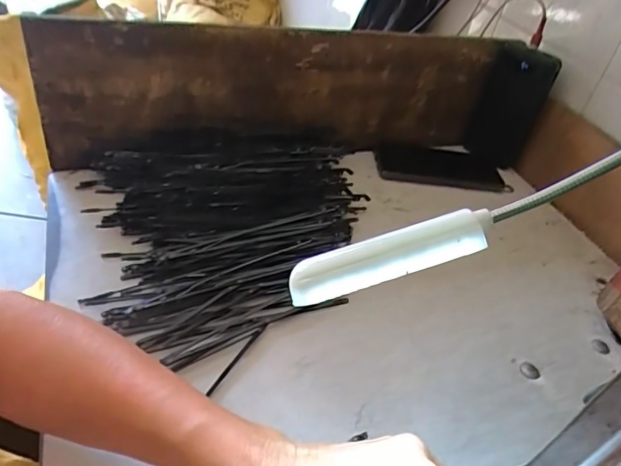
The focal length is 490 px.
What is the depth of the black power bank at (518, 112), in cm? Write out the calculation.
Opposite edges: (535, 48), (484, 160)
Physical span ≈ 16.6 cm
Span in pixels = √((535 − 484)² + (160 − 48)²) = 123 px
Distance = focal length × physical span / span in pixels = 490 × 16.6 / 123 = 66.1 cm
